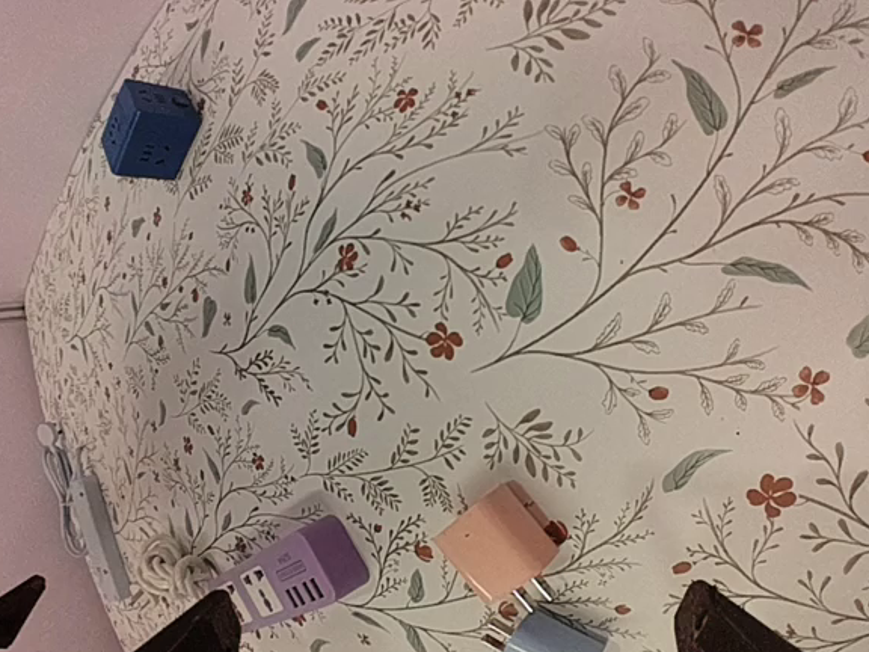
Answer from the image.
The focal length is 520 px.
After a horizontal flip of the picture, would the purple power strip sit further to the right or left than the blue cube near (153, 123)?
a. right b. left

b

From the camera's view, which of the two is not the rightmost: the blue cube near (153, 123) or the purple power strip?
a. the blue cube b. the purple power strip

a

